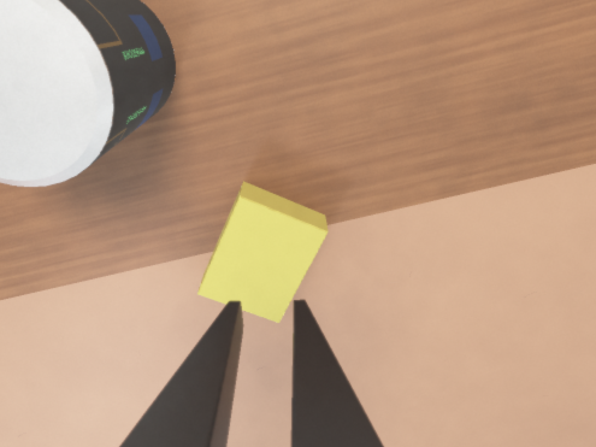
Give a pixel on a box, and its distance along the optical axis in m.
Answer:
[263, 252], 0.280 m

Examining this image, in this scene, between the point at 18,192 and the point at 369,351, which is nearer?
the point at 18,192

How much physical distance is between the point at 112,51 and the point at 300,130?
0.130m

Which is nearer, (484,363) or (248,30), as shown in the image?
(248,30)

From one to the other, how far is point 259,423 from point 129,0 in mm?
324

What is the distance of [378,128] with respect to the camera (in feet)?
0.903

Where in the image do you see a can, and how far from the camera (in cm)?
[71, 81], 15.5 cm

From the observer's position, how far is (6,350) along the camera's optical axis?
0.341 m

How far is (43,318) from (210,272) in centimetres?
14.3

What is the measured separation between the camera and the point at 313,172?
0.286m

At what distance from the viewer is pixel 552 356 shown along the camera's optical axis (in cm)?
35.6

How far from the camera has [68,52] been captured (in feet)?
0.495

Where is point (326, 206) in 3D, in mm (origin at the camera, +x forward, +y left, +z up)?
(296, -19, 11)

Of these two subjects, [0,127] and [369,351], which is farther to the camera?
[369,351]

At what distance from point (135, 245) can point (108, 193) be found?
0.039m

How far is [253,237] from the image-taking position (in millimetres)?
275

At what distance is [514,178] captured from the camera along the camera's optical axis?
0.291m

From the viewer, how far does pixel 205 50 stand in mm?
254

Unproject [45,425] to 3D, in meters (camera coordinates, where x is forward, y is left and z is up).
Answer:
(0.375, 0.211, -0.169)
